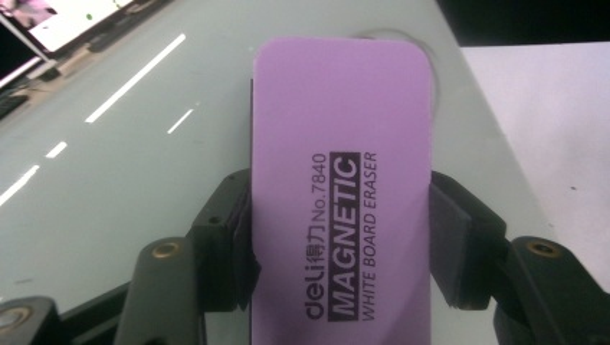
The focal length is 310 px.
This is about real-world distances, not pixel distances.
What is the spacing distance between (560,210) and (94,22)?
1.80 metres

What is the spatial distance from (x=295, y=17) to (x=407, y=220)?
0.09 metres

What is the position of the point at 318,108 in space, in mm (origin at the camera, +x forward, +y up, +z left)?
(84, 17, -4)

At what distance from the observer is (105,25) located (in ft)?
4.75

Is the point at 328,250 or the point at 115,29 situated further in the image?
the point at 115,29

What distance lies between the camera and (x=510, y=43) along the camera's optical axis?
47.1cm

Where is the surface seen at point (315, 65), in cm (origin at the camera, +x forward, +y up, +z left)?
(8.5, 2.9, -0.3)

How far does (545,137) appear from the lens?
13.07 inches

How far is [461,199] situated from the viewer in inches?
3.04

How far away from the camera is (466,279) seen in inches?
2.81

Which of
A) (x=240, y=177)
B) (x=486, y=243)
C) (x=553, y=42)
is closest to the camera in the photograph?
(x=486, y=243)

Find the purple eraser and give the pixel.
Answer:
(341, 189)

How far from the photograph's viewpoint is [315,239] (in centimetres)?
8.4

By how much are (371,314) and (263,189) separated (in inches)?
1.76

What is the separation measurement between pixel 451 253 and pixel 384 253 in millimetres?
17

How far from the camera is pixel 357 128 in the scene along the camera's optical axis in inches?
3.34

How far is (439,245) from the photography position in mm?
81
